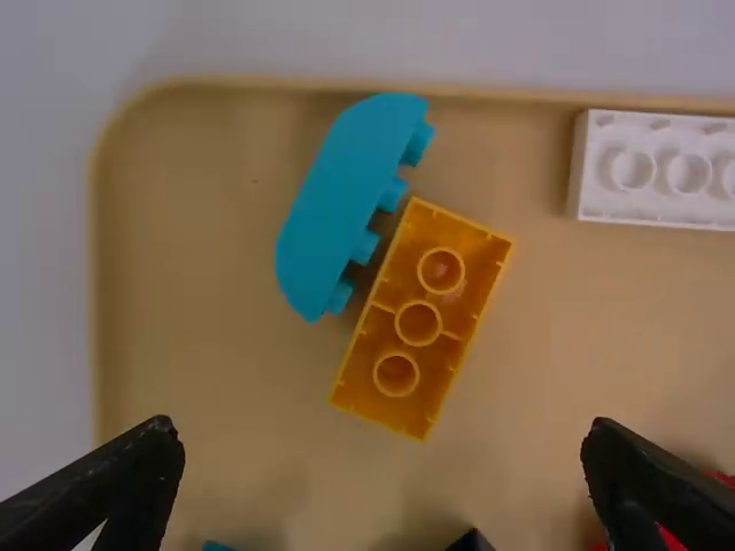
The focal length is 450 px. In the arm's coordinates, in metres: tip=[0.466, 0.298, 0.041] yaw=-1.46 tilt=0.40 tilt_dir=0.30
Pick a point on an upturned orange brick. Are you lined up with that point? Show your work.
Upturned orange brick: pixel (420, 321)
Where the gripper would land: (389, 389)
Gap right in the picture ≈ 0.009 m
Gap up in the picture ≈ 0.020 m
Picture right, in the arm's axes = (cos(yaw), sin(yaw)) = (cos(-1.46), sin(-1.46)) = (0.111, -0.994)
Picture up, in the arm's axes = (-sin(yaw), cos(yaw)) = (0.994, 0.111)
Move = gap right * picture right + gap up * picture up = 0.009 * (0.111, -0.994) + 0.020 * (0.994, 0.111) = (0.021, -0.007) m
Goal = tip + move = (0.466, 0.298) + (0.021, -0.007) = (0.487, 0.291) m
Length of the move = sqrt(0.021^2 + (-0.007)^2) = 0.022 m
Lined up (within 0.02 m)? 0.022 >= 0.02, so no
